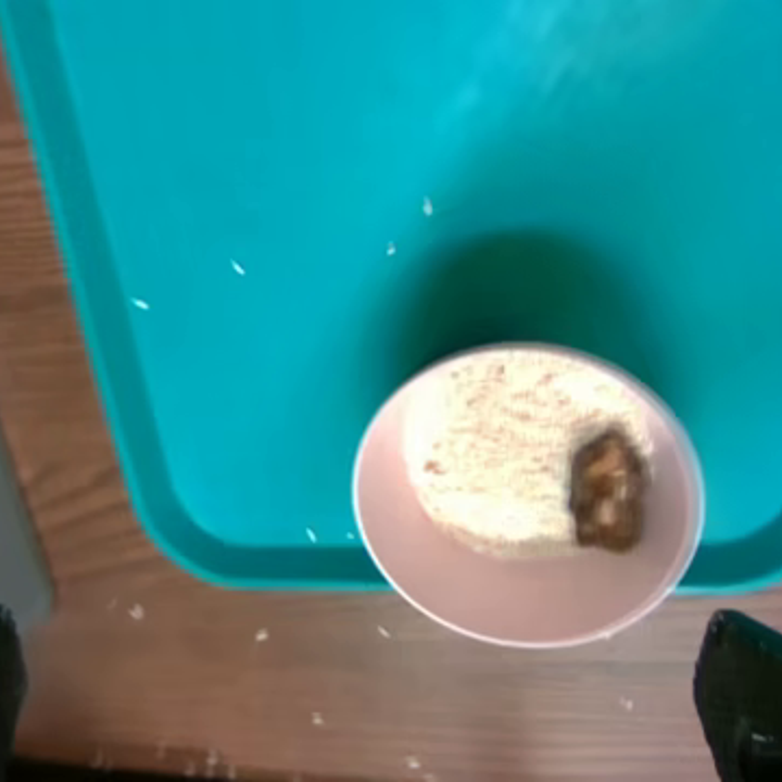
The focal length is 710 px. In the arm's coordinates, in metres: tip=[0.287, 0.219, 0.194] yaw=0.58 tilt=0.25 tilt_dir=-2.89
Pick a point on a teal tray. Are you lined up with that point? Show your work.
Teal tray: pixel (635, 140)
Going straight down, the gripper lands at: (479, 304)
Offset right in the image ≈ 0.050 m
Offset up in the image ≈ 0.064 m
Image right, in the arm's axes = (cos(yaw), sin(yaw)) = (cos(0.58), sin(0.58)) = (0.836, 0.548)
Image up, in the arm's axes = (-sin(yaw), cos(yaw)) = (-0.548, 0.836)
Move = offset right × image right + offset up × image up = 0.050 × (0.836, 0.548) + 0.064 × (-0.548, 0.836) = (0.007, 0.081) m
Target = tip + move = (0.287, 0.219) + (0.007, 0.081) = (0.294, 0.300) m
Length of the move = √(0.007² + 0.081²) = 0.081 m
Lined up (within 0.02 m)? 0.081 ≥ 0.02, so no
